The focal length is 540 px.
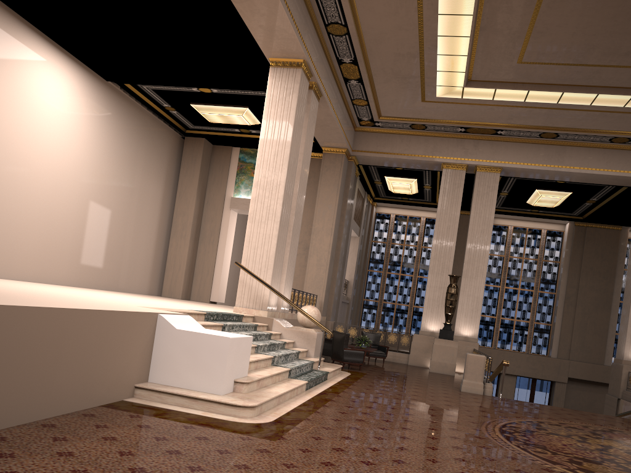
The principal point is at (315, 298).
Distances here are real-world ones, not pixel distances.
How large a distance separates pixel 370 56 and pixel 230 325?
7647 millimetres

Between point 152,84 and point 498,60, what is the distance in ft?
27.6

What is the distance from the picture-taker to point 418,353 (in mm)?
16514

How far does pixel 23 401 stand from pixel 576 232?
22472 millimetres

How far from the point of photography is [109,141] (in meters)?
14.5

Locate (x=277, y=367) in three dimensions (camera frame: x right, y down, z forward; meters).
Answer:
(-0.58, 1.06, 8.30)

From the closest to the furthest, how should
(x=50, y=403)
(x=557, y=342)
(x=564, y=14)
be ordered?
(x=50, y=403), (x=564, y=14), (x=557, y=342)

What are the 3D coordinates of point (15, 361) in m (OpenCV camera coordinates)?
(-2.35, 0.50, 4.26)

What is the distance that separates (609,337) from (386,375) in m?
14.0

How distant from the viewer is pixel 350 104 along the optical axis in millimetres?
15533

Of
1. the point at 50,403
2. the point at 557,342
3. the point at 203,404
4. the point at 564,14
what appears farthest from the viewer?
the point at 557,342

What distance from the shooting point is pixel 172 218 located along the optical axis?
1835 centimetres

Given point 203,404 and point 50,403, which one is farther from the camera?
point 203,404

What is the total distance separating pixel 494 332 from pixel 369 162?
995 centimetres

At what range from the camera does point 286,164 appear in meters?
11.2

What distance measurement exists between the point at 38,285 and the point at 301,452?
8.05 m

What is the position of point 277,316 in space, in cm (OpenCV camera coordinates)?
(-83, 40, 1190)

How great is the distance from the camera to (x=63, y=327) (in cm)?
476

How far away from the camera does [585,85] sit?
12869mm

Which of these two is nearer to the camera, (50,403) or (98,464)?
(98,464)

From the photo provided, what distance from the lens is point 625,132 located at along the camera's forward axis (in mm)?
14890

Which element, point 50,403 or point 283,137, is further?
point 283,137

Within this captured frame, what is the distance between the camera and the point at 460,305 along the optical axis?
654 inches
